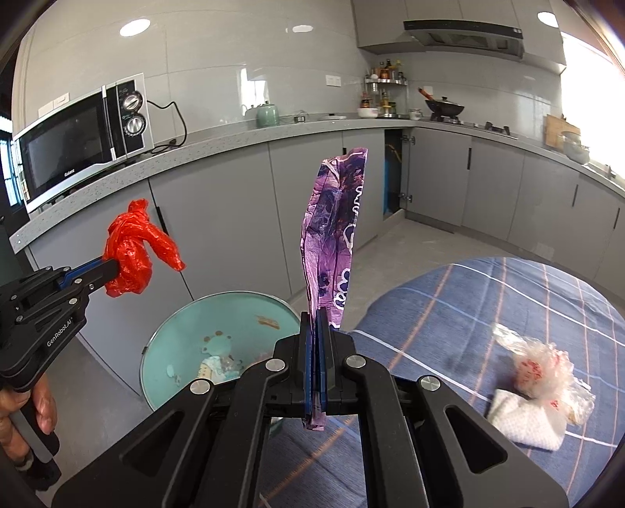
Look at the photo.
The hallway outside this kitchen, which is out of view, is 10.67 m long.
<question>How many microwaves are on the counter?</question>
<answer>There is one microwave on the counter.</answer>
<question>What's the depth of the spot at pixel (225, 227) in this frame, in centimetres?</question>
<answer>Along the camera's viewing axis, the spot at pixel (225, 227) is 71.9 cm out.</answer>
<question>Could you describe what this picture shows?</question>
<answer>In a kitchen with grey cabinets, a black gripper holds up a purple wrapper near a teal bin and a table with a blue checked cloth, while another gripper at the left holds a crumpled red plastic bag.</answer>
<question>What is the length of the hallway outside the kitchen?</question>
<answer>The hallway is 10.67 m long.</answer>
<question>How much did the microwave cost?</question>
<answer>Can't tell from a photo.</answer>
